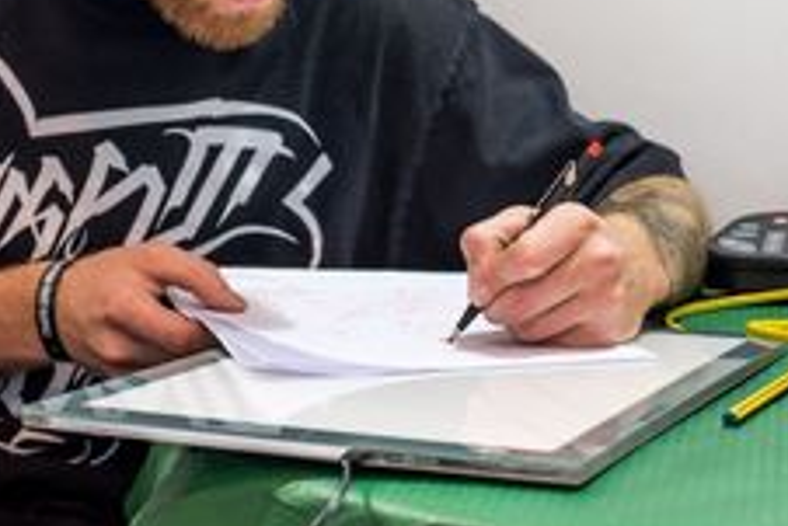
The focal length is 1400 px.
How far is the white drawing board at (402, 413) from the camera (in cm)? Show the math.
Edges: (24, 418), (741, 384)
Actual size ~ 37.4 cm
Size in pixels = sqrt((741 - 24)**2 + (418 - 384)**2) = 718 px
Depth = focal length * actual size / size in pixels = 1400 * 37.4 / 718 = 72.9 cm
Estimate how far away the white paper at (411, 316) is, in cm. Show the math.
Edges: (212, 337), (645, 349)
Actual size ~ 27.7 cm
Size in pixels = sqrt((645 - 212)**2 + (349 - 337)**2) = 433 px
Depth = focal length * actual size / size in pixels = 1400 * 27.7 / 433 = 89.6 cm
